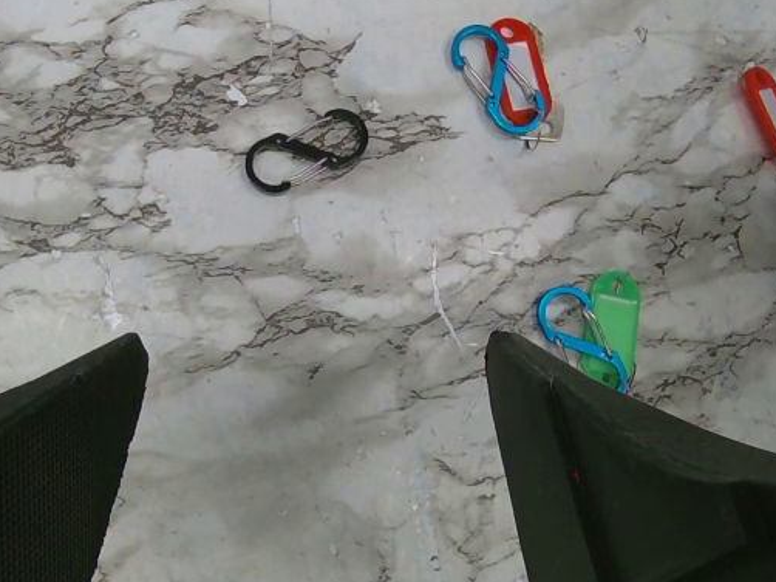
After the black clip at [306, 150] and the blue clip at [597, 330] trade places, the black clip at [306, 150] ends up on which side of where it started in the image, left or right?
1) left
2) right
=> 2
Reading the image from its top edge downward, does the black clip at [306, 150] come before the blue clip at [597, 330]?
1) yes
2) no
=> 1
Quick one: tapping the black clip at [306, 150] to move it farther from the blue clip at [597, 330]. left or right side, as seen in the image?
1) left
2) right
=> 2
